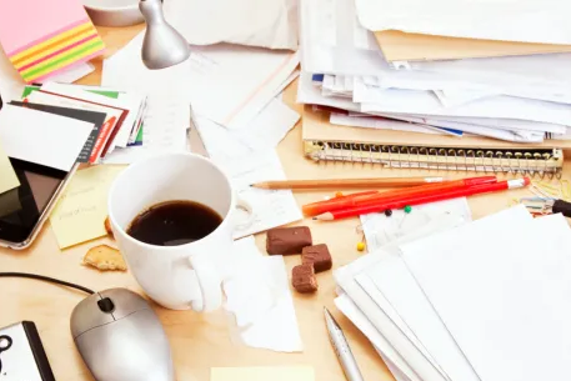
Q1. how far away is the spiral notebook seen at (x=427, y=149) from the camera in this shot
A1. Around 882 millimeters.

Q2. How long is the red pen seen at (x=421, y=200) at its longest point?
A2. Around 171 millimeters.

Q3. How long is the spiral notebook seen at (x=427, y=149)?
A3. Around 213 millimeters.

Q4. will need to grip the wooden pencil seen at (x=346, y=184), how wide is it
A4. Around 8 millimeters.

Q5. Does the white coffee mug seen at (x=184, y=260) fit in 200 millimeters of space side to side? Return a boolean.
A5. True

